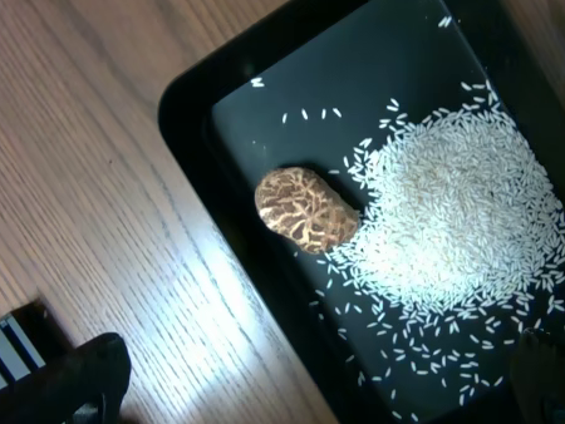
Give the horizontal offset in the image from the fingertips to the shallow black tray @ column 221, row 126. Left 2.5 in.
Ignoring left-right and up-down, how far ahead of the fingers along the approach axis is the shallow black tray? 7.3 in.
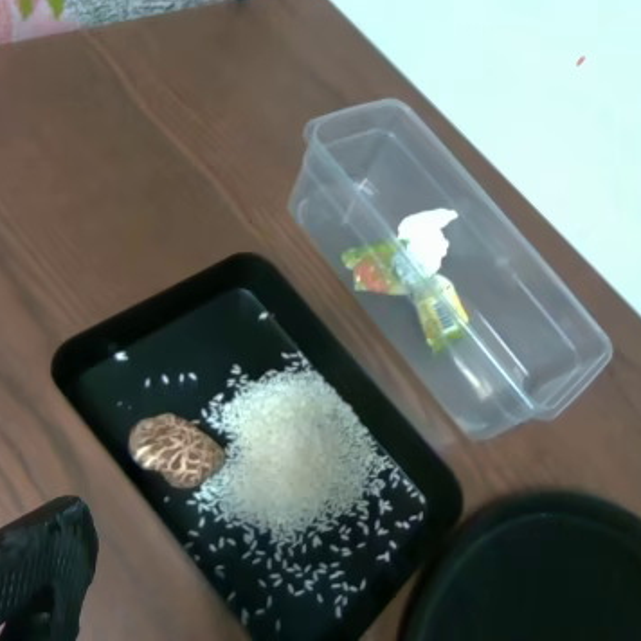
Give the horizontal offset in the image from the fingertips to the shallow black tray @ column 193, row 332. Left 5.6 in.
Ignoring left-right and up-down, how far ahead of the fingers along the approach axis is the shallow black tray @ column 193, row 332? 13.4 in.
